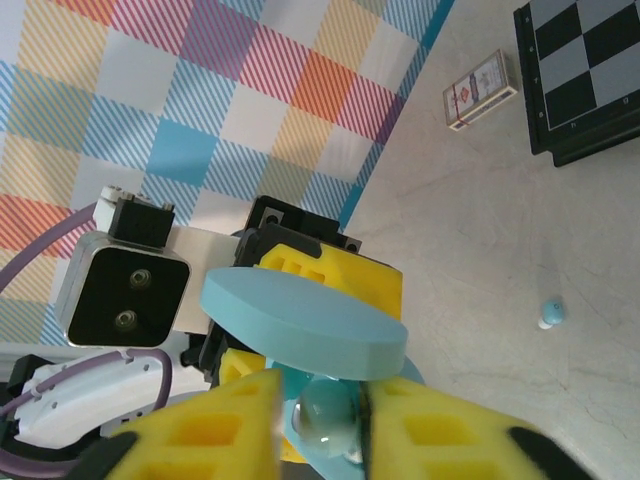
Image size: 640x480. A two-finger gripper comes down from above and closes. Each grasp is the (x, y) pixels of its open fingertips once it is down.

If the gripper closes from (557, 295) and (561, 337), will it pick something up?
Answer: Yes

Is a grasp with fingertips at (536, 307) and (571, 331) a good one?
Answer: Yes

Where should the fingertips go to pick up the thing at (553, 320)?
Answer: [[536, 306], [572, 329]]

